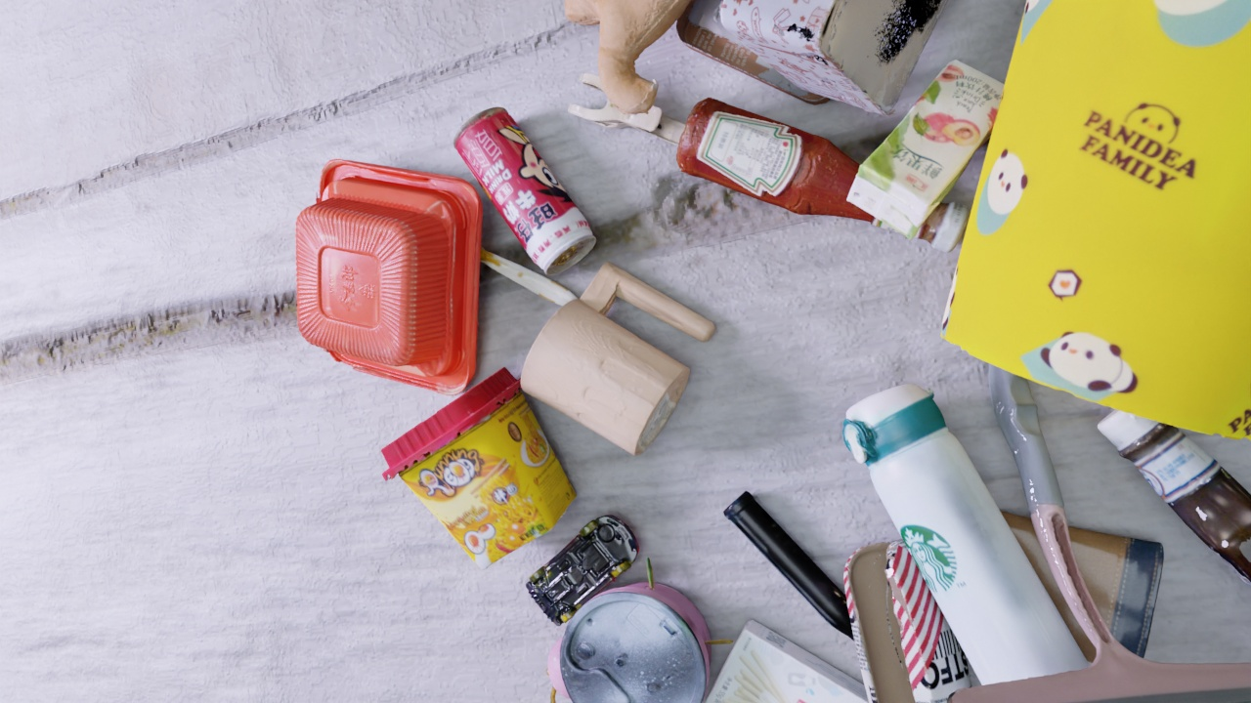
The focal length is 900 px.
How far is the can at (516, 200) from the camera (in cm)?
71.8
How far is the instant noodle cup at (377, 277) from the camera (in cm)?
74.5
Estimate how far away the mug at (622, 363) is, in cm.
69.3
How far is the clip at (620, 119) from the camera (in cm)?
69.6
